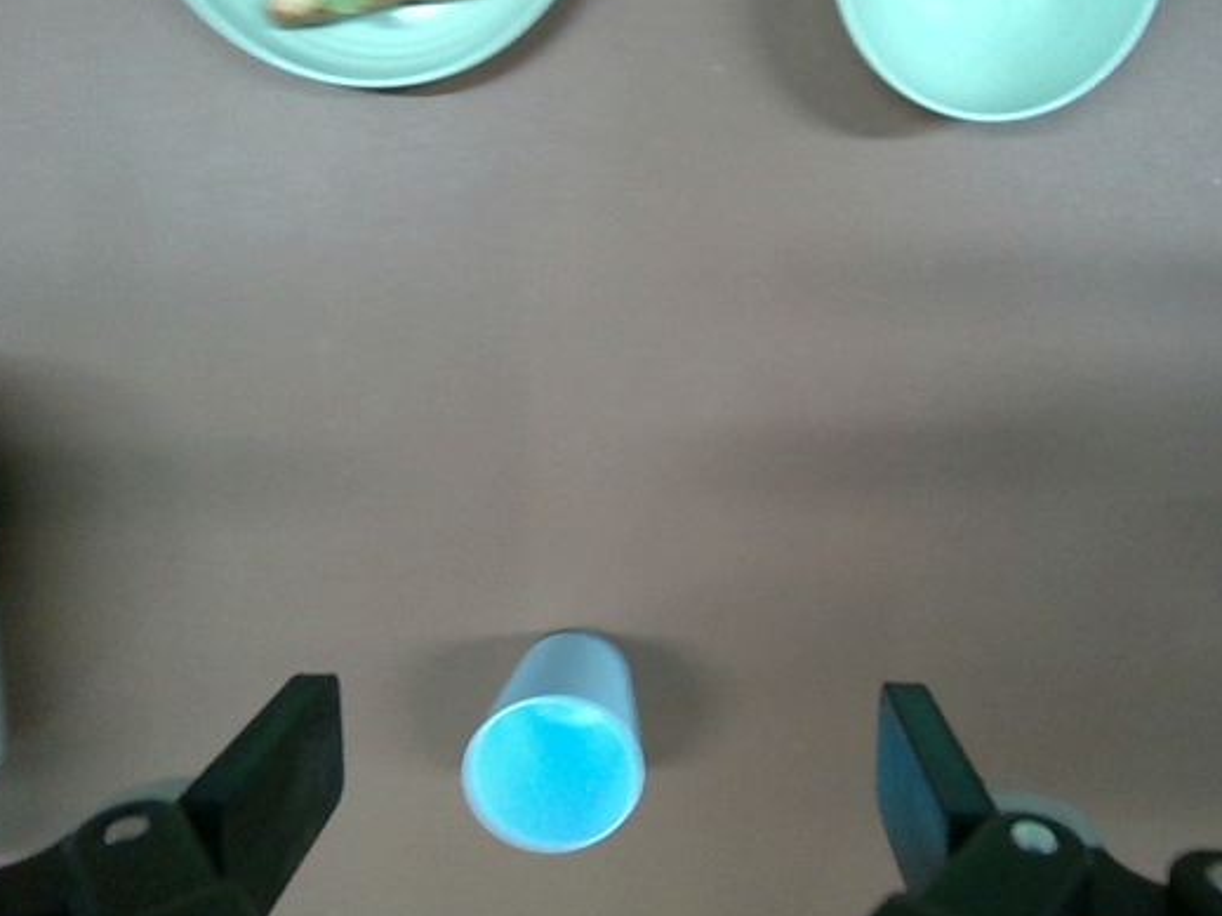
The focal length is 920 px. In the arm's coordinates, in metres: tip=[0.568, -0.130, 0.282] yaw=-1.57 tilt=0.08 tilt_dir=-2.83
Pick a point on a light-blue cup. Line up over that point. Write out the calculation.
Light-blue cup: pixel (554, 766)
Spot straight below the gripper: (633, 415)
Offset right in the image ≈ -0.043 m
Offset up in the image ≈ -0.170 m
Image right, in the arm's axes = (cos(yaw), sin(yaw)) = (cos(-1.57), sin(-1.57)) = (0.001, -1.000)
Image up, in the arm's axes = (-sin(yaw), cos(yaw)) = (1.000, 0.001)
Move = offset right · image right + offset up · image up = -0.043 · (0.001, -1.000) + (-0.170) · (1.000, 0.001) = (-0.170, 0.043) m
Target = tip + move = (0.568, -0.130) + (-0.170, 0.043) = (0.398, -0.087) m
Length of the move = √((-0.170)² + 0.043²) = 0.175 m
Lined up before moving (within 0.02 m)? 0.175 ≥ 0.02, so no
